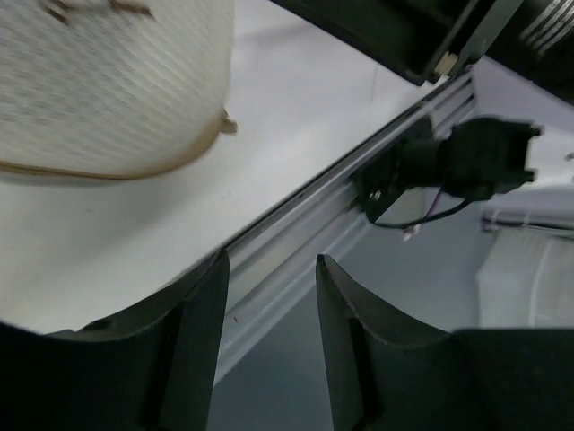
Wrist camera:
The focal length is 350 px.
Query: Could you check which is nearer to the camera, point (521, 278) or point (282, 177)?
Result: point (282, 177)
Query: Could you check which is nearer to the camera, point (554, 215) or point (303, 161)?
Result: point (303, 161)
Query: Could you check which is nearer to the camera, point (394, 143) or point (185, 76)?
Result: point (185, 76)
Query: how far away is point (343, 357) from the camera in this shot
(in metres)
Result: roughly 0.084 metres
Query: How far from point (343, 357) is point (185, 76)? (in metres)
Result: roughly 0.123 metres
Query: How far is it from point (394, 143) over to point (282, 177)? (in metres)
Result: roughly 0.187 metres
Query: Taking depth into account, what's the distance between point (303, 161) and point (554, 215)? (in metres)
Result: roughly 0.551 metres
